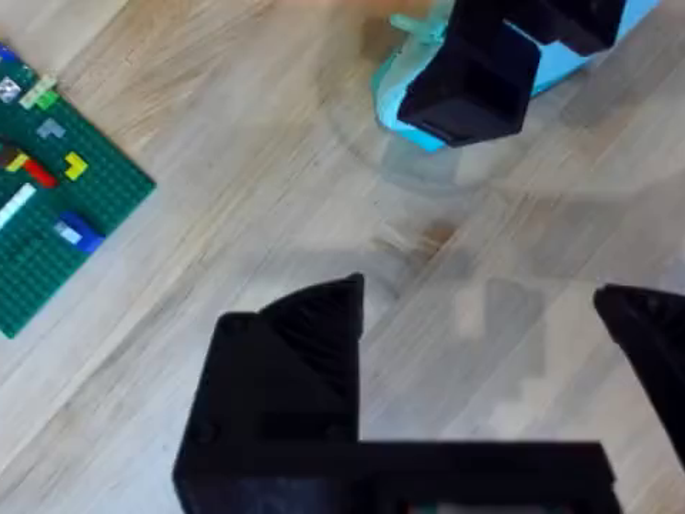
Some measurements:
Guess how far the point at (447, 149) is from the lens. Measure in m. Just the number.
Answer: 0.405
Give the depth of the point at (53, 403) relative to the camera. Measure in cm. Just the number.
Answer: 39.7
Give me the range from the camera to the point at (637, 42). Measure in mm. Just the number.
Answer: 408
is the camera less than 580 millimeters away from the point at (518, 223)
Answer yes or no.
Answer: Yes
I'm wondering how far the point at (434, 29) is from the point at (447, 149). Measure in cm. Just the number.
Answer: 10.6
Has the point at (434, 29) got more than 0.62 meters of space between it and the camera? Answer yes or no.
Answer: No
